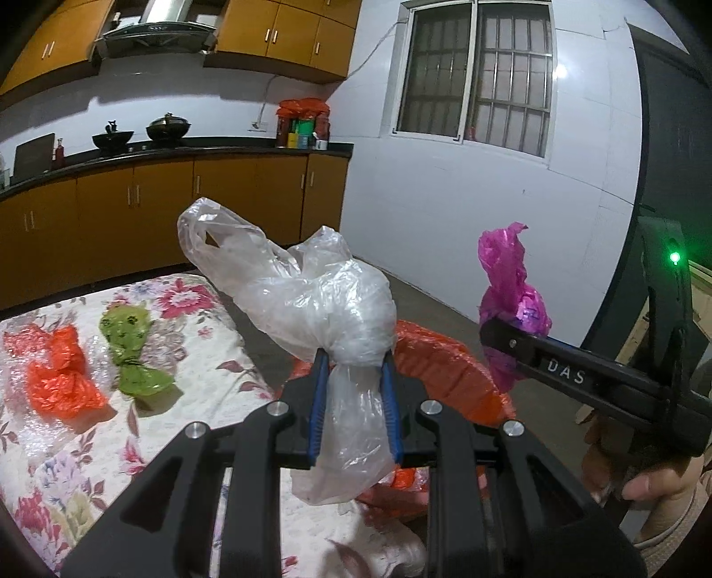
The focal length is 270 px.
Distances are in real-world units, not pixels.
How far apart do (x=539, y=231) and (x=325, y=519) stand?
1414 millimetres

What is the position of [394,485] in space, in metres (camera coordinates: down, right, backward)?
(0.300, 0.062, -0.338)

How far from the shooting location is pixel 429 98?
1559 mm

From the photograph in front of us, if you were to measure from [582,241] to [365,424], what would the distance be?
1.385 meters

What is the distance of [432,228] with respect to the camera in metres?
1.600

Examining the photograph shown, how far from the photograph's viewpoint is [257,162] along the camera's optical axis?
153.8cm

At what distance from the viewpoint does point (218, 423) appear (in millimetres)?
221

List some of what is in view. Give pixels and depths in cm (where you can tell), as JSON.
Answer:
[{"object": "floral-clothed table", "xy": [172, 412], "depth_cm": 21.6}, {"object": "orange bag", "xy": [62, 378]}, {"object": "green bag", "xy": [134, 351], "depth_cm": 25.8}]

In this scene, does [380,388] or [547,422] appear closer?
[380,388]

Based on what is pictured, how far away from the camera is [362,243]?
6.836ft

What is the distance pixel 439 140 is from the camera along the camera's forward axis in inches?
56.53

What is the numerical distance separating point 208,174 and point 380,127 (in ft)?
3.959

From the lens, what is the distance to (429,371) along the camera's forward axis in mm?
420

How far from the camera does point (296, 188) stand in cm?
181.6

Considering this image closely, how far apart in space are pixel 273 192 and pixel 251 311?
1.787 m

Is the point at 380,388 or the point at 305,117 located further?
the point at 305,117

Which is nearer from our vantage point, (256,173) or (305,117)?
(256,173)

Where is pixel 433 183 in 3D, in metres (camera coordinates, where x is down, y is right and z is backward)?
(-0.648, 0.481, -1.520)
